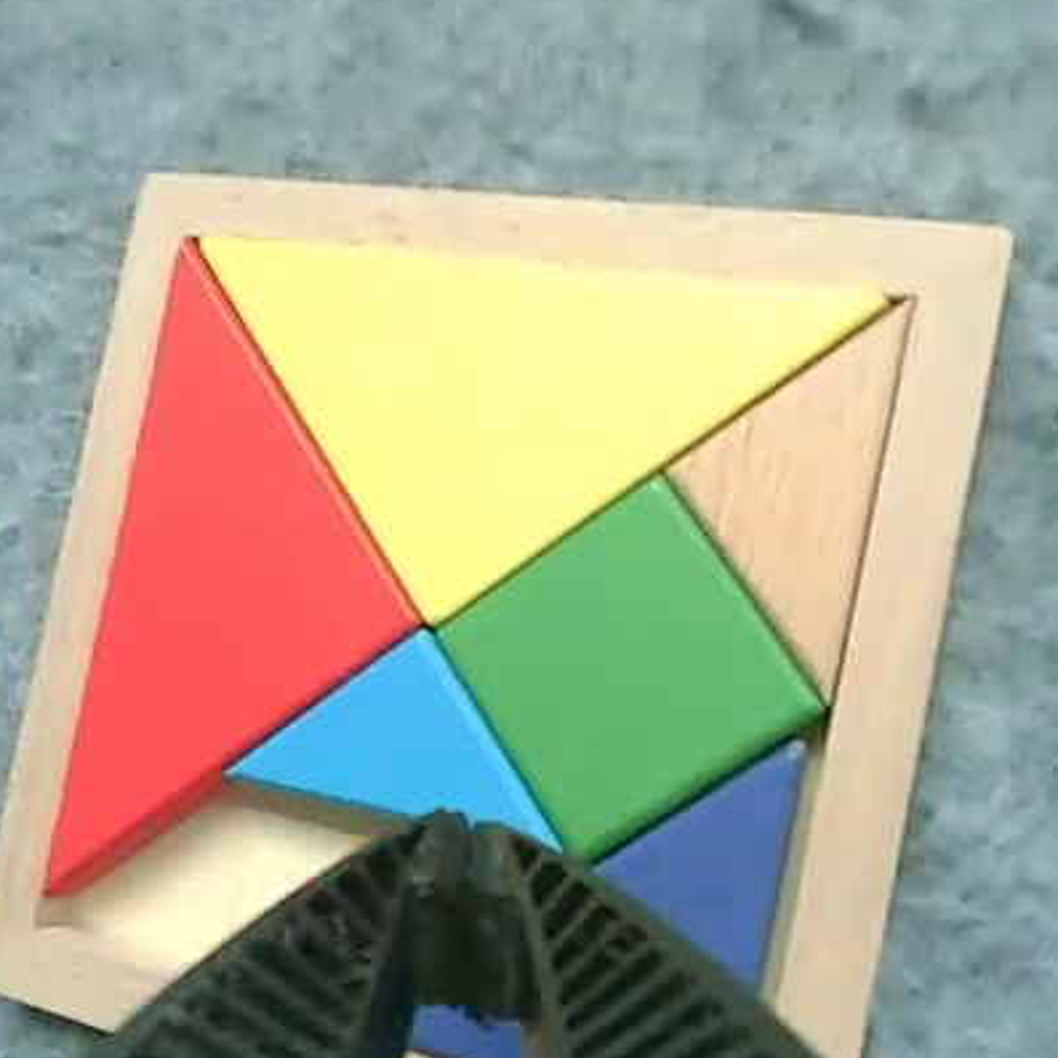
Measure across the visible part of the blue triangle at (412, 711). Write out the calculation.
True size ≈ 2.3 cm
Edge pixels: (392, 810), (429, 635)
Apparent size = √((429 − 392)² + (810 − 635)²) = 179 px
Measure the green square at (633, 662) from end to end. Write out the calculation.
True size ≈ 3.5 cm
Edge pixels: (505, 746), (745, 591)
Apparent size = √((745 − 505)² + (746 − 591)²) = 286 px
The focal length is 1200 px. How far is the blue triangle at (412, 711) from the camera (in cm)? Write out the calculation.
Depth = focal length × true size ÷ apparent size = 1200 × 2.3 ÷ 179 = 15.4 cm
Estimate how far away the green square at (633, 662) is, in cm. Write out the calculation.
Depth = focal length × true size ÷ apparent size = 1200 × 3.5 ÷ 286 = 14.7 cm
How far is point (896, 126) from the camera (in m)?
0.152
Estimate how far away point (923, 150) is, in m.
0.150
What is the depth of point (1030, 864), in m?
0.139
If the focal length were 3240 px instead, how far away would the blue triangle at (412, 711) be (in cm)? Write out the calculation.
Depth = focal length × true size ÷ apparent size = 3240 × 2.3 ÷ 179 = 41.6 cm
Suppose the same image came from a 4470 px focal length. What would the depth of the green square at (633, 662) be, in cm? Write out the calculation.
Depth = focal length × true size ÷ apparent size = 4470 × 3.5 ÷ 286 = 54.7 cm
